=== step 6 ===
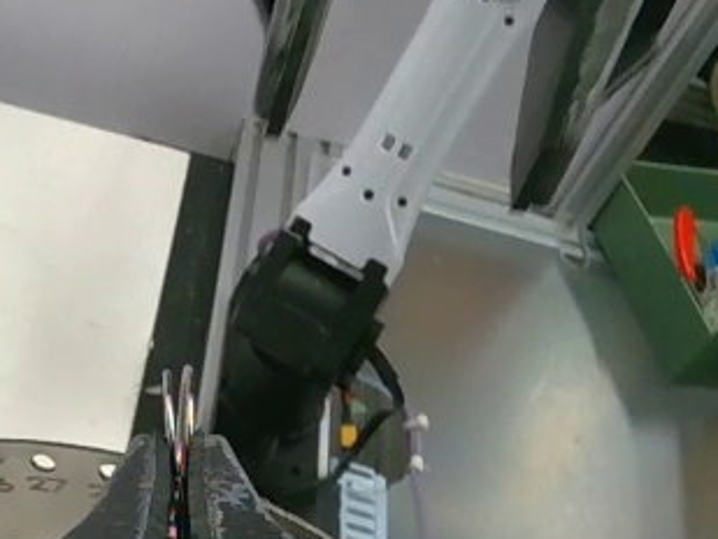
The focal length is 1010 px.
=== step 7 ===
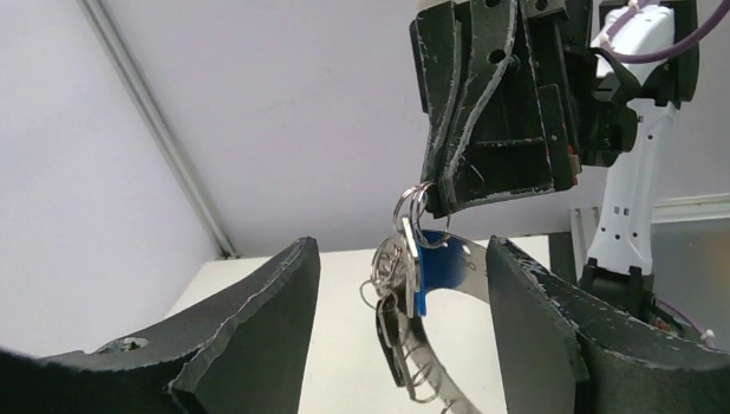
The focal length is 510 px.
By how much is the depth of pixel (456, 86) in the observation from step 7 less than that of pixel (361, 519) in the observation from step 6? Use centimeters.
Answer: 40.6 cm.
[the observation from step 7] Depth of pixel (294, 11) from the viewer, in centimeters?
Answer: 79.3 cm.
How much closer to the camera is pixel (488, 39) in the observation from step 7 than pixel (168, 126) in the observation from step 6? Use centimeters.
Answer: 64.9 cm.
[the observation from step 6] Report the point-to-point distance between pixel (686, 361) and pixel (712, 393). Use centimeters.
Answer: 4.0 cm.
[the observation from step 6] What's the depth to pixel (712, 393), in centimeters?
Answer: 82.7 cm.
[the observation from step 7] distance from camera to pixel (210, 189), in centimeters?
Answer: 105.9 cm.
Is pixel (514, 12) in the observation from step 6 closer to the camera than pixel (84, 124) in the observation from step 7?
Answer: Yes.
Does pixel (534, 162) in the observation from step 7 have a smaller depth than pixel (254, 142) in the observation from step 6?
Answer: Yes.
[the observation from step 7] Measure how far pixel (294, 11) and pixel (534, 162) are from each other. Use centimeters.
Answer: 66.1 cm.
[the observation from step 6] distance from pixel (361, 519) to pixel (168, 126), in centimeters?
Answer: 40.7 cm.
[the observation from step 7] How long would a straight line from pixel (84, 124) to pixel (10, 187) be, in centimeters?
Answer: 16.1 cm.
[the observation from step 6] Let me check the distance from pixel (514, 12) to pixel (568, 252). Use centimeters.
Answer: 38.7 cm.
